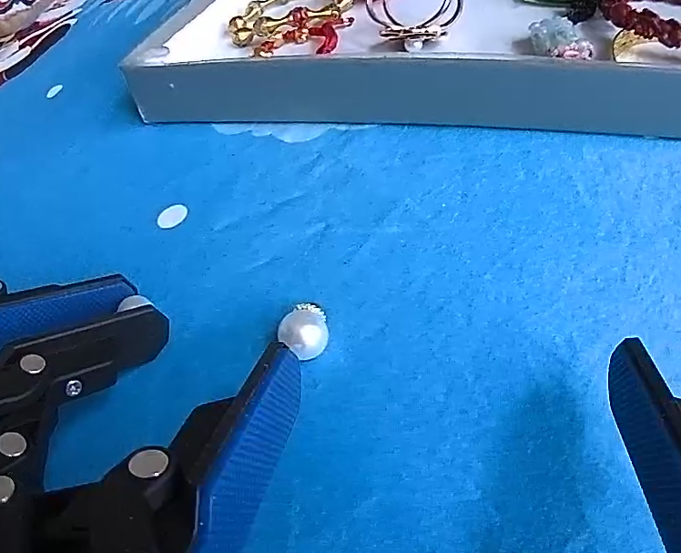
Q1. Which is nearest the camera out of pixel (391, 419) and pixel (11, 399)? Reply in plain English.
A1. In the comparison between pixel (391, 419) and pixel (11, 399), the closer to the camera is pixel (11, 399).

Q2. Check whether the distance from the camera to pixel (552, 169) is below 30 centimeters. Write 1 for yes and 0 for no.
A2. 1

Q3. how far apart pixel (372, 134) and pixel (391, 419)
Roughly is fine. Reply in plain English.
A3. The distance separating pixel (372, 134) and pixel (391, 419) is roughly 11 centimeters.

Q4. Calculate the distance from pixel (226, 169) to pixel (11, 399). Roughly is fine. Reply in plain English.
A4. Going straight from pixel (226, 169) to pixel (11, 399) covers 13 centimeters.

Q5. How do pixel (372, 134) and pixel (182, 350) compare, which is closer to the camera? Reply in plain English.
A5. Of pixel (372, 134) and pixel (182, 350), the one in front from the camera's view is pixel (182, 350).

